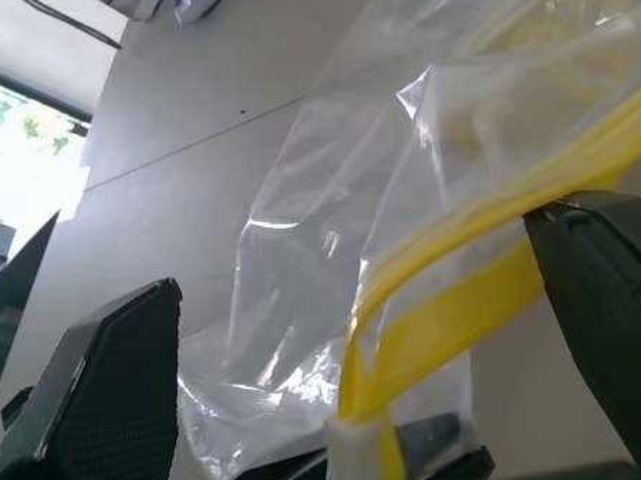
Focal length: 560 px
Of pixel (x=212, y=146) and pixel (x=78, y=439), the shallower in depth is pixel (x=78, y=439).
The estimated depth of pixel (x=168, y=209) from the camera is 38.2 centimetres.
The z-distance from the camera to pixel (x=91, y=396) is 7.0 centimetres.
The segment joining pixel (x=574, y=274) and pixel (x=168, y=209) has a length of 33.5 centimetres.
Of pixel (x=346, y=394) and pixel (x=30, y=408), the one nearer the lens is pixel (x=30, y=408).
Seen from the camera, pixel (x=574, y=274) lies at a depth of 7.8 centimetres.
The straight-line distance between pixel (x=78, y=439) and pixel (x=212, y=146) is 31.2 centimetres.
